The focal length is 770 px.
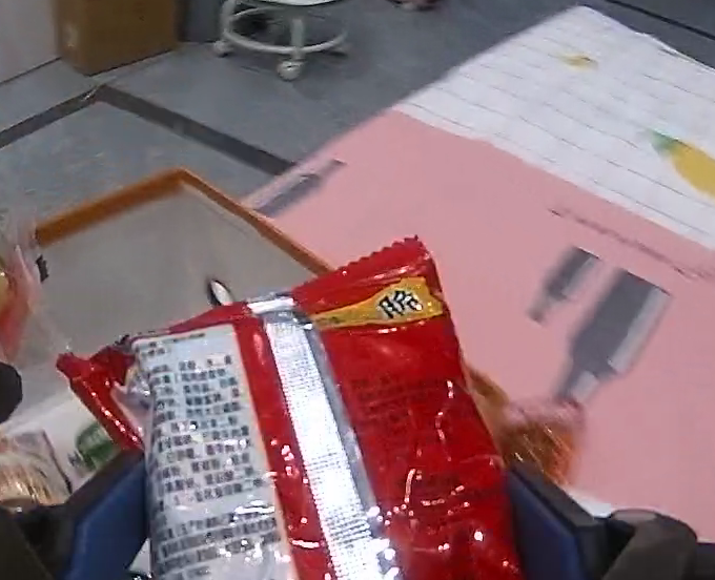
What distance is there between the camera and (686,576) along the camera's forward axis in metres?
0.081

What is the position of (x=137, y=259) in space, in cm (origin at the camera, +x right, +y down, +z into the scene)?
(-10.9, -1.5, 38.0)

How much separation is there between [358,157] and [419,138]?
0.209 ft

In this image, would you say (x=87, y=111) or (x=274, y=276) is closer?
(x=274, y=276)

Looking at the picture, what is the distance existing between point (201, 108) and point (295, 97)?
0.191 m

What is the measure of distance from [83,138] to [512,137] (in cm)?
94.5

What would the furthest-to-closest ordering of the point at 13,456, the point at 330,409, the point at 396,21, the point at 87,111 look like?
the point at 396,21
the point at 87,111
the point at 13,456
the point at 330,409

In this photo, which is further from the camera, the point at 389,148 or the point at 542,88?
the point at 542,88

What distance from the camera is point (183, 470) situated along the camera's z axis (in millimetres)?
123

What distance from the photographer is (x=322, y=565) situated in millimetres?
115

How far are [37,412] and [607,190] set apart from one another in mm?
454

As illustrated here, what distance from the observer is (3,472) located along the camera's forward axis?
301 millimetres

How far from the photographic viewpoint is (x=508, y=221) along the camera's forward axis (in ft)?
1.846

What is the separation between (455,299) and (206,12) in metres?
1.369

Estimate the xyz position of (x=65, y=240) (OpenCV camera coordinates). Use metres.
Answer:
(-0.131, -0.023, 0.340)

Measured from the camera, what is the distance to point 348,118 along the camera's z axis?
147.3 cm

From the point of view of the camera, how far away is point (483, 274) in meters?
0.513

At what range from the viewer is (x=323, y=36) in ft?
5.340

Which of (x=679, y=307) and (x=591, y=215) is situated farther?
(x=591, y=215)

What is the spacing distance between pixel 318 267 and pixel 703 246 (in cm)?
36.8

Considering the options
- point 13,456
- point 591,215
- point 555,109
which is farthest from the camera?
point 555,109

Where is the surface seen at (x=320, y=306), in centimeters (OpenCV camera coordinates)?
(-0.7, 0.3, 14.1)

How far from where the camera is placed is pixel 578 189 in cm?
60.6
